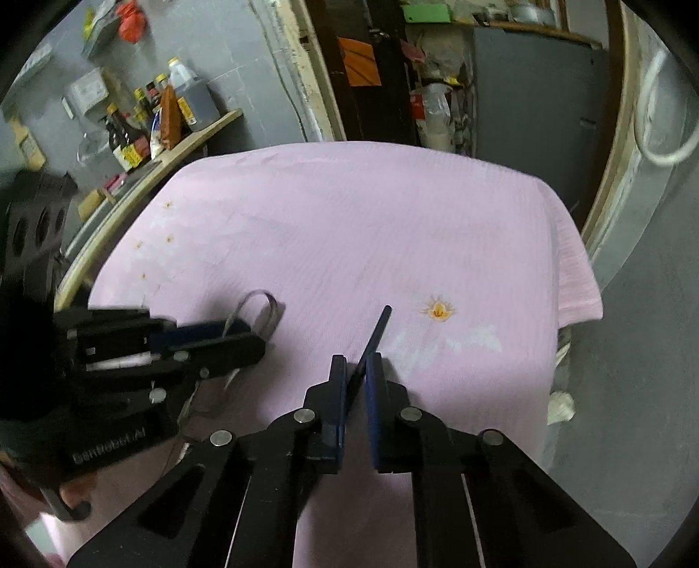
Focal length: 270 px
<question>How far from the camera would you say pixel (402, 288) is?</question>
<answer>approx. 142 mm</answer>
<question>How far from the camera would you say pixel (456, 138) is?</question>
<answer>approx. 1196 mm</answer>
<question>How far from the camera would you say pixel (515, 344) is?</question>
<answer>approx. 111 mm</answer>
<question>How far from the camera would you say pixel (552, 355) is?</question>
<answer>approx. 105 mm</answer>
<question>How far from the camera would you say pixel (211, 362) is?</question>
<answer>approx. 106 mm</answer>
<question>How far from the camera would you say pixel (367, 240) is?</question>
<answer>approx. 165 mm</answer>
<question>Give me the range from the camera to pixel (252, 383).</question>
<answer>approx. 131 mm</answer>
